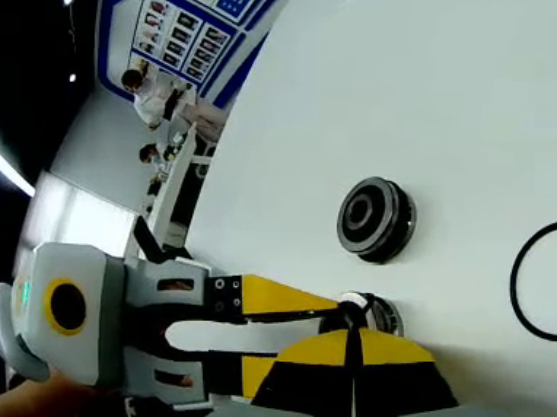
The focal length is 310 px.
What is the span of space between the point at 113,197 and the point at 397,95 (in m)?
4.294

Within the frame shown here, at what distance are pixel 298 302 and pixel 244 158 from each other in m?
0.369

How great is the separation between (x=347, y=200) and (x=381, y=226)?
33mm

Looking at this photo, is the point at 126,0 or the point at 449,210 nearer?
the point at 449,210

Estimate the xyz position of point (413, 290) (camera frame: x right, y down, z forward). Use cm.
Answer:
(6.1, 4.0, 13.1)

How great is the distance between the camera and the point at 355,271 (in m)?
0.171

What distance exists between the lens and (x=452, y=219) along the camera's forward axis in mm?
124

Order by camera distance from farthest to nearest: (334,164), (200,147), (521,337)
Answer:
(200,147) → (334,164) → (521,337)

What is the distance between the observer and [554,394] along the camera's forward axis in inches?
2.25

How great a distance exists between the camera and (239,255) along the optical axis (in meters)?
0.344

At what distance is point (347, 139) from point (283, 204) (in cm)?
9.1

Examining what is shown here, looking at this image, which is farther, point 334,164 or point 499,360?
point 334,164

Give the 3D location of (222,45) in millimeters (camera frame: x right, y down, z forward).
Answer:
(-638, -1579, 2763)

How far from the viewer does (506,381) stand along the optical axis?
0.076 m

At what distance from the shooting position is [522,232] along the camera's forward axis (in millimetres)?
91

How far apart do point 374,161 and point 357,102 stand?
2.87 inches

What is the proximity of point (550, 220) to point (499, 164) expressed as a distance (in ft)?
0.125

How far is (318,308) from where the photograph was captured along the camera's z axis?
0.138 meters

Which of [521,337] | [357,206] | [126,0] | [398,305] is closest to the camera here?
[521,337]

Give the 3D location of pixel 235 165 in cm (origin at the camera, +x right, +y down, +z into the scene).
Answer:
(-7.3, -7.0, 51.0)

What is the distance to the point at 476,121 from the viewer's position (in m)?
0.127

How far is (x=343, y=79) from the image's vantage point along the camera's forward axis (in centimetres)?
28.2
